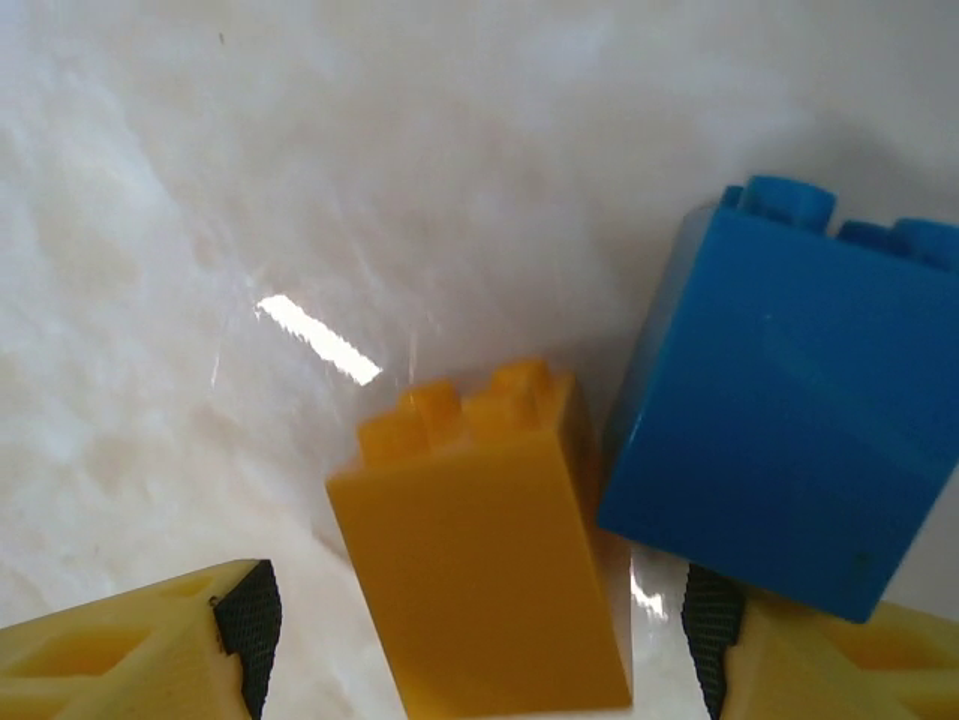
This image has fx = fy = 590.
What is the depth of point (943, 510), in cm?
9.0
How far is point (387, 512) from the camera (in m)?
0.076
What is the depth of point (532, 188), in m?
0.093
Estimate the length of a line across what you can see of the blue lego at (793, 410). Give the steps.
Real size ≈ 4.5 cm
Edges: (733, 576), (863, 223)
Size in the image = √((863 − 733)² + (576 − 223)²) = 376 px
